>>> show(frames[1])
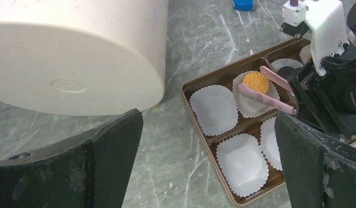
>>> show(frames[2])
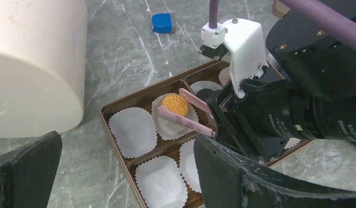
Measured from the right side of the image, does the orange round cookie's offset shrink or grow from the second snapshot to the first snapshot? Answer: shrink
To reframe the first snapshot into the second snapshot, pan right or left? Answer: right
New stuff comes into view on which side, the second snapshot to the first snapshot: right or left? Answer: left
